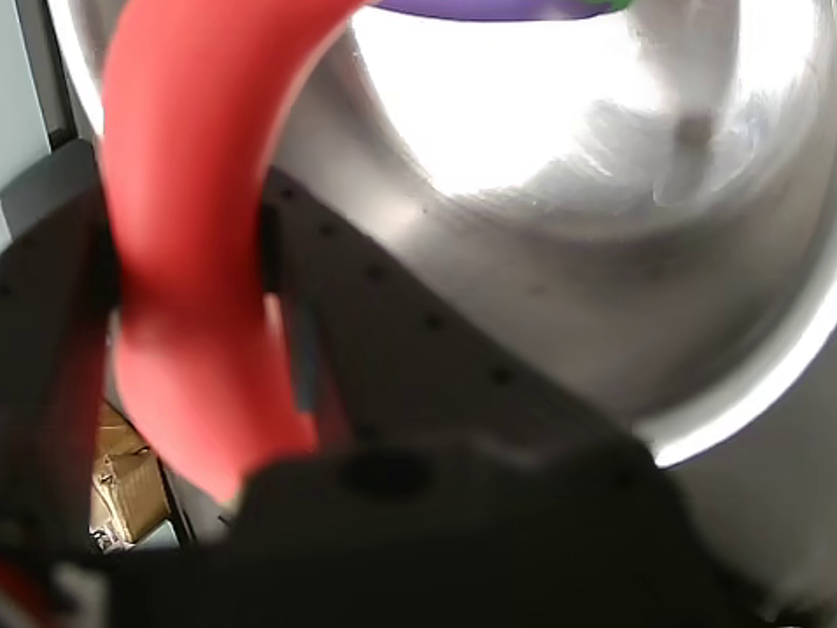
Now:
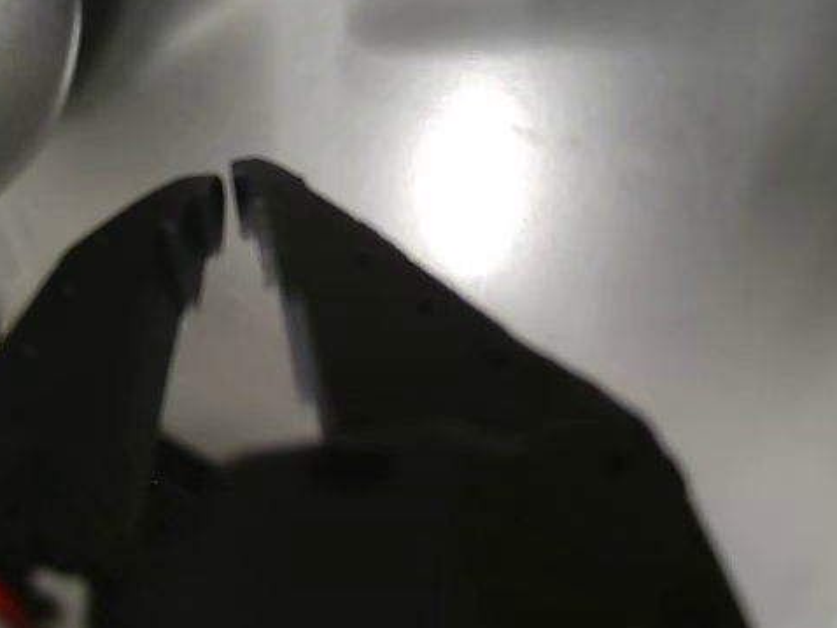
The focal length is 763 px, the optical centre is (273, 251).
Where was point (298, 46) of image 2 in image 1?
out of view
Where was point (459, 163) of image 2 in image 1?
out of view
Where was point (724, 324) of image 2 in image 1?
out of view
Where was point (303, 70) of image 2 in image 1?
out of view
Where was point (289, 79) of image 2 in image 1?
out of view
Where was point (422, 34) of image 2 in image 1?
out of view
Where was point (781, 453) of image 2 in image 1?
out of view
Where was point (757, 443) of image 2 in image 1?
out of view
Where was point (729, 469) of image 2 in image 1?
out of view
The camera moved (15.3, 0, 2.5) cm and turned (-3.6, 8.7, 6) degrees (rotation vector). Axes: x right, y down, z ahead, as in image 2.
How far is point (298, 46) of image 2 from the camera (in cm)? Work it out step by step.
Match in image 1: out of view, so can't triangulate
Estimated depth ≈ 14.5 cm
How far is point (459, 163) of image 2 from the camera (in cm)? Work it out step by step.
Match in image 1: out of view, so can't triangulate
Estimated depth ≈ 14.1 cm
